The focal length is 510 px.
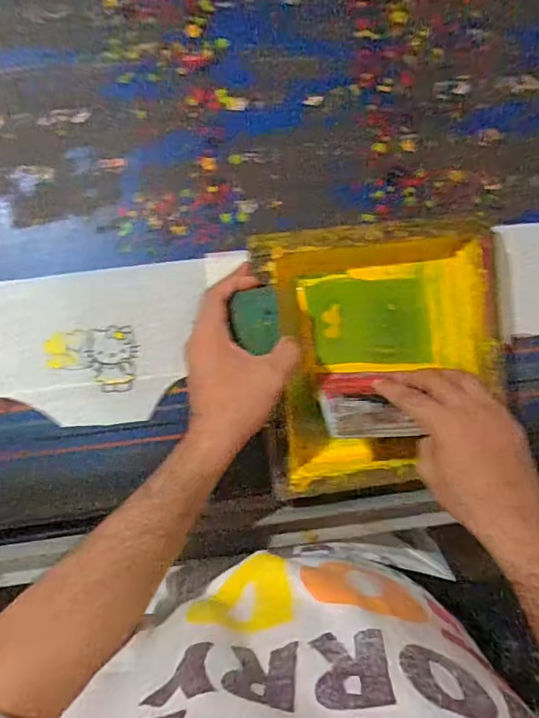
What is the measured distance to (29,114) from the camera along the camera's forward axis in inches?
19.83

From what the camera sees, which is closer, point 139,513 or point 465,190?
point 139,513

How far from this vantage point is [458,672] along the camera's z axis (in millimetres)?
315

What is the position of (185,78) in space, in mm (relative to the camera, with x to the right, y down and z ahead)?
(-84, -283, 515)

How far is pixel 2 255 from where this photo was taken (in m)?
0.501

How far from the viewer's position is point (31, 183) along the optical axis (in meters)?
0.502

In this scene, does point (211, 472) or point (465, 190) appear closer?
point (211, 472)

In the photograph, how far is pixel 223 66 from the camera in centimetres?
51.6

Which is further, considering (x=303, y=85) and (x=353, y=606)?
(x=303, y=85)

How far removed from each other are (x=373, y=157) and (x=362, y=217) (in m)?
0.064

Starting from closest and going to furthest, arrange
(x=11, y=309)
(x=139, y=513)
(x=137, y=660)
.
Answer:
(x=137, y=660)
(x=139, y=513)
(x=11, y=309)

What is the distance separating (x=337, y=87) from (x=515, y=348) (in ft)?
1.092

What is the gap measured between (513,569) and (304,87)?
0.475m

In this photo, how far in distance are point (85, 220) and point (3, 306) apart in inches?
4.52

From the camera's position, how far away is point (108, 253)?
505mm

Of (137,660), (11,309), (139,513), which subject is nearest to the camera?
(137,660)

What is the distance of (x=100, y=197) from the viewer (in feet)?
1.663

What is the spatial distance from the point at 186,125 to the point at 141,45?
91 millimetres

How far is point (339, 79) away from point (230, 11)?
0.427 ft

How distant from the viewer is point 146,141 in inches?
20.12

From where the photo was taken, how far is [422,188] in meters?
0.536

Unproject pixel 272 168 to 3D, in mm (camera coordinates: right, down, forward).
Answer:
(3, -196, 524)

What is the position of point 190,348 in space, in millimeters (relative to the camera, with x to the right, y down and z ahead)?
(-69, -10, 445)
